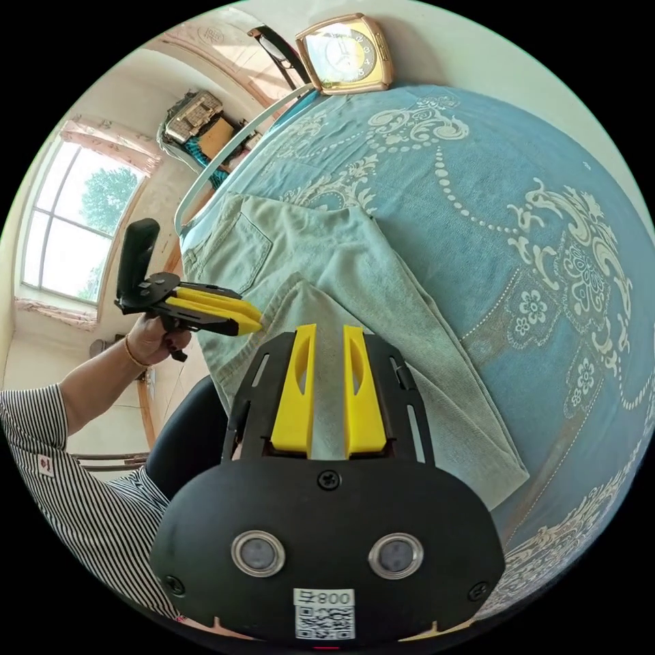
[request] How much distance separates the camera from pixel (276, 180)?
a) 40.0 cm
b) 20.4 cm
[reply] a)
[request] What's the spatial distance between pixel (318, 186) and pixel (309, 270)?
a) 12.2 cm
b) 37.3 cm
c) 21.3 cm
[reply] c)
[request] Estimate depth: pixel (309, 270).
a) 10.9 cm
b) 17.2 cm
c) 7.0 cm
d) 27.0 cm
[reply] d)
[request] Work out how far pixel (318, 186) is from the camera's viewpoint.
a) 22.5 cm
b) 32.3 cm
c) 46.4 cm
d) 66.7 cm
[reply] b)
[request] what depth is pixel (372, 306) at
a) 21.8 cm
b) 14.0 cm
[reply] a)
[request] camera to pixel (484, 335) distance pls
a) 16.7 cm
b) 8.9 cm
c) 31.1 cm
[reply] a)
[request] Has pixel (208, 219) got more than 30 cm of space between it and the camera?
a) No
b) Yes
[reply] b)
[request] Pixel (295, 432) is less than 3 cm from camera, true?
a) Yes
b) No
[reply] b)
